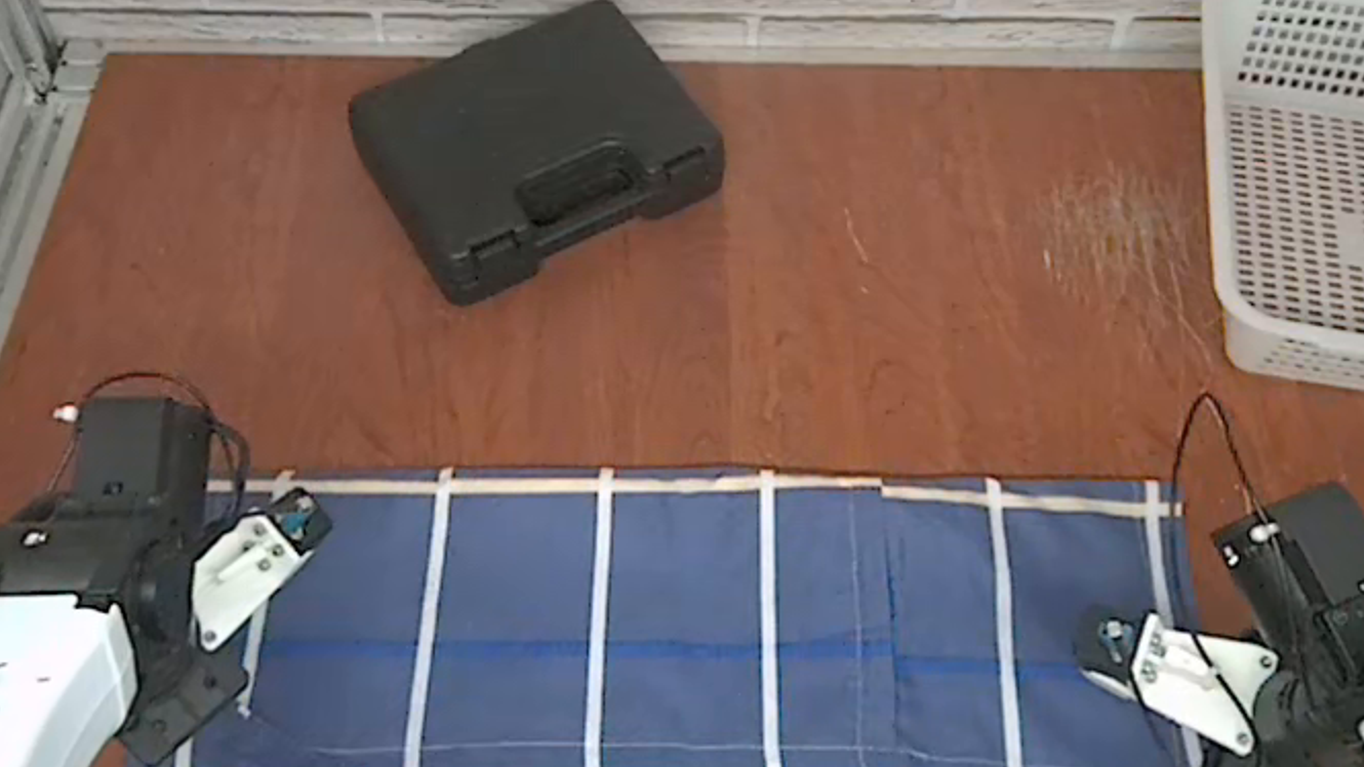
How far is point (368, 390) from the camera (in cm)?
102.8
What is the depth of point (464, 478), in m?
0.973
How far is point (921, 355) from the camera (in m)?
1.057
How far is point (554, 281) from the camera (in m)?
1.089
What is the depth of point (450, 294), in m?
1.068
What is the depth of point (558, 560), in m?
0.947
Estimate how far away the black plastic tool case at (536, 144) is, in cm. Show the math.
Endpoints: (389, 210), (683, 78)
Actual size: about 24.8 cm
Size in the image = sqrt((683 - 389)^2 + (210 - 78)^2) = 322 px
Focal length: about 1490 px
Depth = focal length * actual size / size in the image = 1490 * 24.8 / 322 = 114.8 cm
